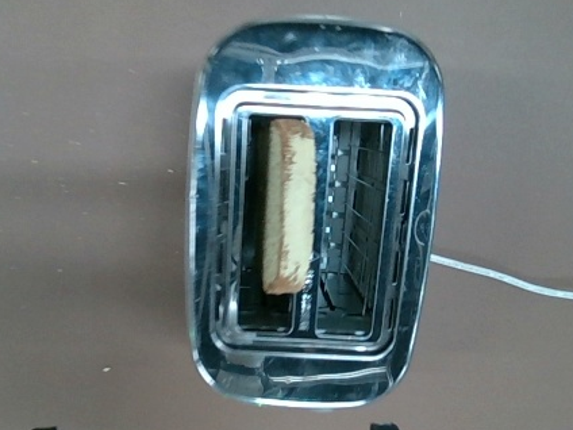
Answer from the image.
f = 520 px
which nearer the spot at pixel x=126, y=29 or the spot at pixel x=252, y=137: The spot at pixel x=252, y=137.
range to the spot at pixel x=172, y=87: 18.9 in.
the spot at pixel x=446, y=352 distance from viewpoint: 21.2 in.
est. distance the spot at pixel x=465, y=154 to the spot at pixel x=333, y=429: 12.2 in.
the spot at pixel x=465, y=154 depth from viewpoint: 19.9 in.
